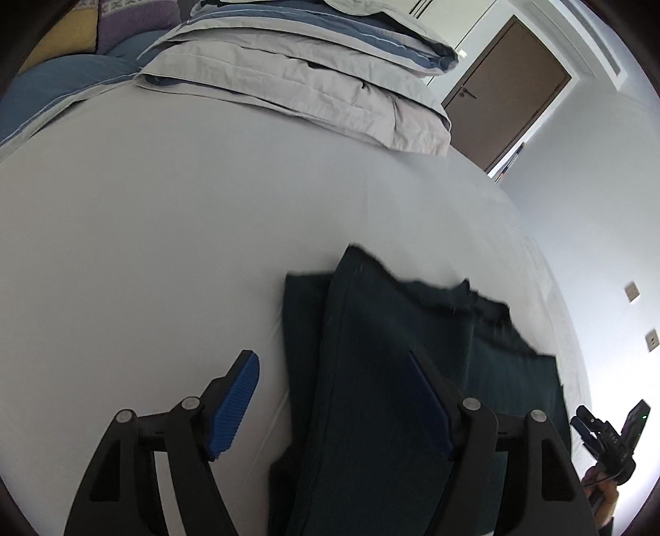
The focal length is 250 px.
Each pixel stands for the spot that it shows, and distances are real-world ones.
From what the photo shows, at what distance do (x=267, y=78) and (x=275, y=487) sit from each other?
1.835ft

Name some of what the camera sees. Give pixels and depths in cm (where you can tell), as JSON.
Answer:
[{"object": "brown door", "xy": [507, 91]}, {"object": "dark teal garment", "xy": [384, 351], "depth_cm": 17.7}, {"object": "white bed sheet", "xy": [165, 248], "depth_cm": 16.9}]

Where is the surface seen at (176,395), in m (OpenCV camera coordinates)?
(-0.093, 0.066, 0.122)

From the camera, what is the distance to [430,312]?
0.236 metres

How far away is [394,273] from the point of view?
0.870 feet

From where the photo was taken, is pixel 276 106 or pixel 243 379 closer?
pixel 243 379

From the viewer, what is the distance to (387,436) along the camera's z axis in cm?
14.5

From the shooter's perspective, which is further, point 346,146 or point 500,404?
point 346,146

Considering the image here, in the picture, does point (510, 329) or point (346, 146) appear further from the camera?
point (346, 146)

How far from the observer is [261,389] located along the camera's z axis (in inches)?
5.85

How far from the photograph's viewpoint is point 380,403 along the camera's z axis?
0.511 ft

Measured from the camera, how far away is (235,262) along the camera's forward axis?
7.51 inches

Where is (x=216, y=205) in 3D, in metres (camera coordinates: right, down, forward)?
(-0.107, -0.075, 0.213)

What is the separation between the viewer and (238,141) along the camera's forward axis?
0.938 feet

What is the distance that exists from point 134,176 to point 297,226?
0.190 m

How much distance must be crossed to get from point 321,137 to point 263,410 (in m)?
0.419

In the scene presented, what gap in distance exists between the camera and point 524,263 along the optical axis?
1.839 feet

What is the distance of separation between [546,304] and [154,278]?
79.9 centimetres
